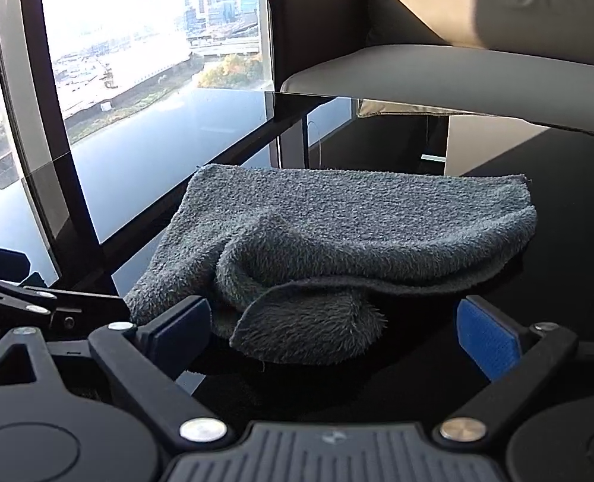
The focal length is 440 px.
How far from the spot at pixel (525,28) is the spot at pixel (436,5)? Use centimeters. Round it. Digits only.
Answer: 27
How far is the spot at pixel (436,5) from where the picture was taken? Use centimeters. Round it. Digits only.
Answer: 110
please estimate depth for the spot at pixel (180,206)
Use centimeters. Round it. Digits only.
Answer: 36
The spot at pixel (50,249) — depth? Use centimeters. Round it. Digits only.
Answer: 32
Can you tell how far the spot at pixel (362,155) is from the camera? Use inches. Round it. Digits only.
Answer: 18
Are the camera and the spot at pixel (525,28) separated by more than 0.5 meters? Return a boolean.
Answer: True
